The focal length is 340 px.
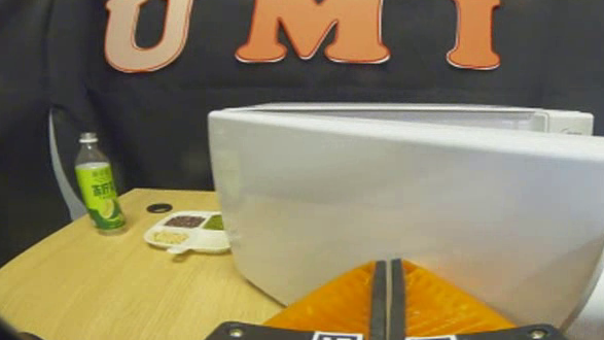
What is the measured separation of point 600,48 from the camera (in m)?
0.70

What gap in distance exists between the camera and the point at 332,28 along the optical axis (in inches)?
29.57

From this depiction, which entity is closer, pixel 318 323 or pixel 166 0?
pixel 318 323

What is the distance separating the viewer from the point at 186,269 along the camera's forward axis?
0.45m

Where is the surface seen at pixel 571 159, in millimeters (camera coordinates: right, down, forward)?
(98, -2, 92)

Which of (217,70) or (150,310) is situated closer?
(150,310)

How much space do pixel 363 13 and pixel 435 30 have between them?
20.1 centimetres

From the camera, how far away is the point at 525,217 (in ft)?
0.36

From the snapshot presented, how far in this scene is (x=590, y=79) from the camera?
73.7cm

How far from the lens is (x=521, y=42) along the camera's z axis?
2.389 ft

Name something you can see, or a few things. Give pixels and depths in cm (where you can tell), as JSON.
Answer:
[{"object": "light wooden table", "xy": [87, 294]}, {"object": "green-labelled clear bottle", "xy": [98, 183]}, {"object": "white divided food tray", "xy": [186, 232], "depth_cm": 55.0}, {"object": "white microwave oven door", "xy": [449, 210], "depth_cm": 13.8}]

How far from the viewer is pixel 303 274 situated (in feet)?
0.86

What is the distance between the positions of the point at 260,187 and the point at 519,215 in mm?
196

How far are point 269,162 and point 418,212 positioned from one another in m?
0.13

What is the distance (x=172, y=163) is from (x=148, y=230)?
15.42 inches

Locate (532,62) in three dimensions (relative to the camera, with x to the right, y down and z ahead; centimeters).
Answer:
(66.7, -35.5, 74.3)

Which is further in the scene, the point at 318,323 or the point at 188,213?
the point at 188,213

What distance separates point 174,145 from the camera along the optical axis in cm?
87.4
